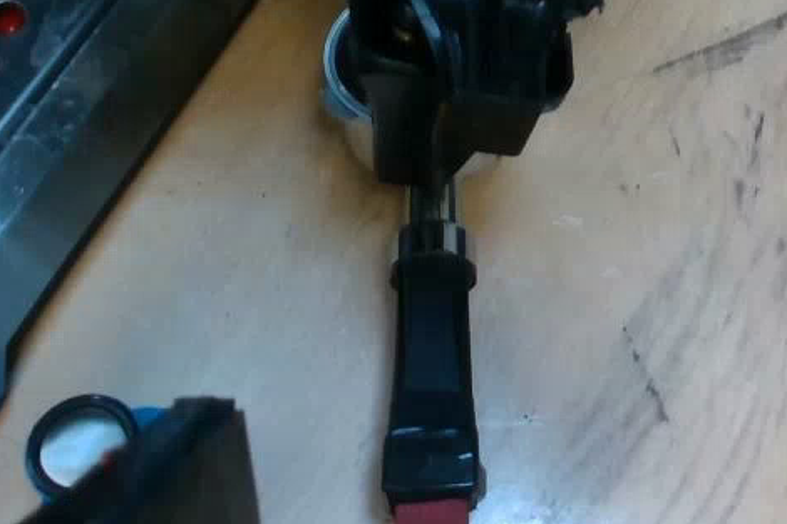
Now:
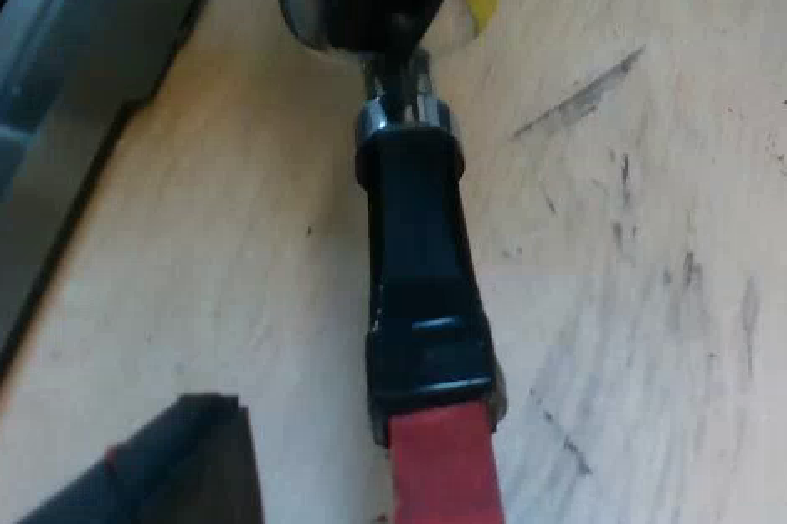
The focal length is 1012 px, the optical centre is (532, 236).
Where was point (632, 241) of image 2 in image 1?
[752, 202]
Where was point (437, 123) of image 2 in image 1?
moved
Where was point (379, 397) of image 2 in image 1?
moved
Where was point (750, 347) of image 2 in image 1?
out of view
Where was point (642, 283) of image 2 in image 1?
[754, 246]
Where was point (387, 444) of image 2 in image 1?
moved
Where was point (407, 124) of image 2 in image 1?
moved
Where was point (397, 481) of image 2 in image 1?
moved
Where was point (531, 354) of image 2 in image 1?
[630, 292]
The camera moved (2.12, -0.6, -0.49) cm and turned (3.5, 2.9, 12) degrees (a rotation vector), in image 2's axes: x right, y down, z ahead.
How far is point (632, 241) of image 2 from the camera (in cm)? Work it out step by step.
Same point in image 1: (752, 202)
Lens distortion: small
Without the rotation = (752, 202) rotated by (-3.5, -2.9, -12) degrees = (694, 224)
Shift in x = 694 − 632 = 62 px
Pixels from centre = 694 − 532 = 162 px
Depth = (focal length × move right − pixels from centre × move ahead) / shift = (1012 × 2.12 − 162 × (-0.49)) / 62 = (2145.44 − (-79.38)) / 62 = 2224.82 / 62 = 35.9 cm
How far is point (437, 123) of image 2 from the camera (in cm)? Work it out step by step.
Same point in image 1: it moved, so can't triangulate
Depth ≈ 23.6 cm
